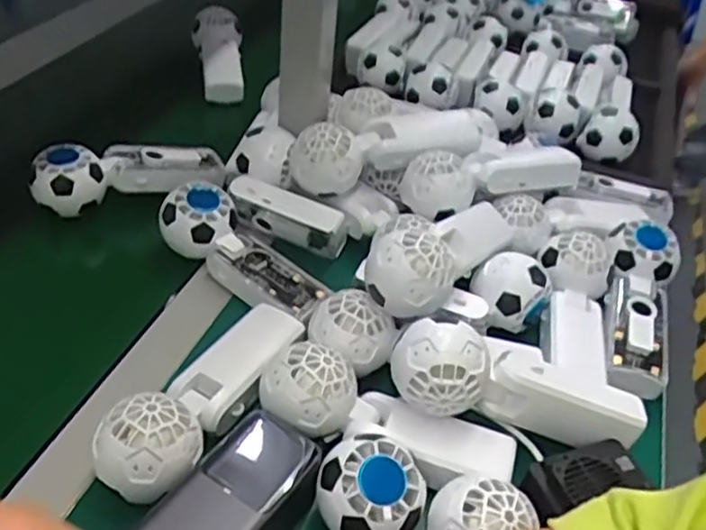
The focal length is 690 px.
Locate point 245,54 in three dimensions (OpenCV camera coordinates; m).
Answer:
(-0.131, -0.256, 0.844)

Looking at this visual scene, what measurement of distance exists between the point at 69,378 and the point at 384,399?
0.32 m

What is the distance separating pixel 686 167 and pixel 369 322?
7.298ft

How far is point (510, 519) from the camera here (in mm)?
382

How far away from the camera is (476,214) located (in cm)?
57.2

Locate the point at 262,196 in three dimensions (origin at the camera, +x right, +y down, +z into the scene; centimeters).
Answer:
(-7.9, -5.9, 60.3)

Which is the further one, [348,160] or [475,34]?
[475,34]

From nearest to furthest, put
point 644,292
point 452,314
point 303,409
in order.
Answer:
1. point 303,409
2. point 452,314
3. point 644,292

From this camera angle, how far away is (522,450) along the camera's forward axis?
0.46 metres

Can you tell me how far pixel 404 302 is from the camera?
0.48 meters

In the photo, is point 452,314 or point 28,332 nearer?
point 452,314

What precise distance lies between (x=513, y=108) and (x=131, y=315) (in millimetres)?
458

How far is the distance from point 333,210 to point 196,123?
30.2cm

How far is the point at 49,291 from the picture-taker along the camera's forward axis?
0.65m

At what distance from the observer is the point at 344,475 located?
39.3cm

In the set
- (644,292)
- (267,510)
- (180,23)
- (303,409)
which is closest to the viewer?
(267,510)

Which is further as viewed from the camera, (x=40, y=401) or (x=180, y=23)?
(x=180, y=23)

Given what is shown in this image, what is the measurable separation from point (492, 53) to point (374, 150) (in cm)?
39.9

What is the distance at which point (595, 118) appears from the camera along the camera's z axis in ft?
2.52

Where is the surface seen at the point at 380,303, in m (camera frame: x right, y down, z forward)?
(0.019, 0.027, 0.493)

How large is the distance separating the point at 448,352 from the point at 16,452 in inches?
16.35

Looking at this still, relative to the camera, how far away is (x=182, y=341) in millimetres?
587

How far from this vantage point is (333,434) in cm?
46.1
